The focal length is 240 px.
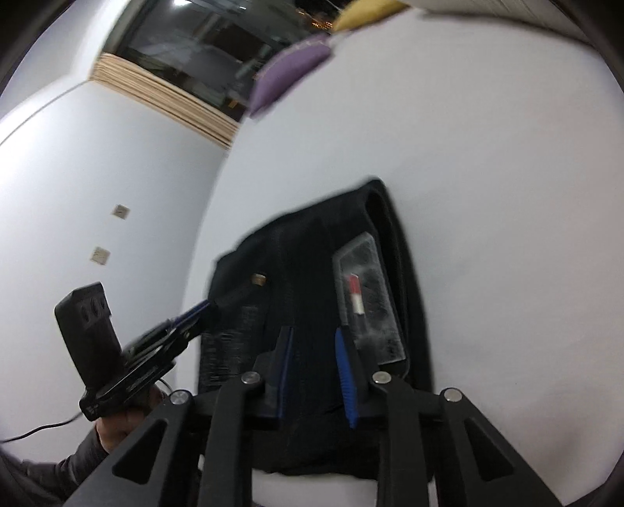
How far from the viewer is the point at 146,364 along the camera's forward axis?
0.465ft

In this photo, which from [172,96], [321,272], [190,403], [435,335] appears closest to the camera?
[190,403]

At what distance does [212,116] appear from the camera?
1.60 metres

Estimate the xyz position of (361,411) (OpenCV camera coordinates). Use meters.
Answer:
(0.015, 0.043, 0.062)

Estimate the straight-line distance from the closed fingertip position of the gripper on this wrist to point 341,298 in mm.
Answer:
34

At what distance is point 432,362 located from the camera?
11.2 cm

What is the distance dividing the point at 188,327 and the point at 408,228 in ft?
0.64

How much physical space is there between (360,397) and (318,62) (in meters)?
0.85

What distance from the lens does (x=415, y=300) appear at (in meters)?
0.13

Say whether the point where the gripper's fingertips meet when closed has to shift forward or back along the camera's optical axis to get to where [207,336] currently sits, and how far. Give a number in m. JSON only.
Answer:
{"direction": "forward", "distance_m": 0.118}

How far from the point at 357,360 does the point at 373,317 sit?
0.05 meters

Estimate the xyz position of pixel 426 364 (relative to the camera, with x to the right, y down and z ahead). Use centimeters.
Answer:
(6.3, 5.2, 11.3)

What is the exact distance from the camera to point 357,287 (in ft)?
0.48

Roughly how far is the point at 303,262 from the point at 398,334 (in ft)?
0.30

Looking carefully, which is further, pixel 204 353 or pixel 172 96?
pixel 172 96

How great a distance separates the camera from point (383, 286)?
0.14m

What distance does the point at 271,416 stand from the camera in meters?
0.06

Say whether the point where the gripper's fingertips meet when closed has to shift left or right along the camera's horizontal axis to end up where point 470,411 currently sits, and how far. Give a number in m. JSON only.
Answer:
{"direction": "right", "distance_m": 0.049}

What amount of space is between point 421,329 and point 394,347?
0.02 metres

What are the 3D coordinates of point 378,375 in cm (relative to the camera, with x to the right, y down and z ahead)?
(2.4, 3.8, 7.7)

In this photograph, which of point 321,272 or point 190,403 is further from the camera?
point 321,272

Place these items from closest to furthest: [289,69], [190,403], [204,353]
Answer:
[190,403]
[204,353]
[289,69]

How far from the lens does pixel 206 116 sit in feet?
5.21

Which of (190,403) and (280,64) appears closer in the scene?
(190,403)

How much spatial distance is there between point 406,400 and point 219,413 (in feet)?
0.19

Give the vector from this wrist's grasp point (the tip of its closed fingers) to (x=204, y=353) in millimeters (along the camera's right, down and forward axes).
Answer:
(-120, 57, 109)

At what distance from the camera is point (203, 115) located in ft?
5.15
